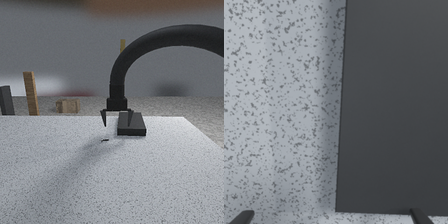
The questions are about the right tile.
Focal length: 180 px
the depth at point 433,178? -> 102 mm
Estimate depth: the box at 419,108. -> 91 mm
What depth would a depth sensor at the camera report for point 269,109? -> 130 mm
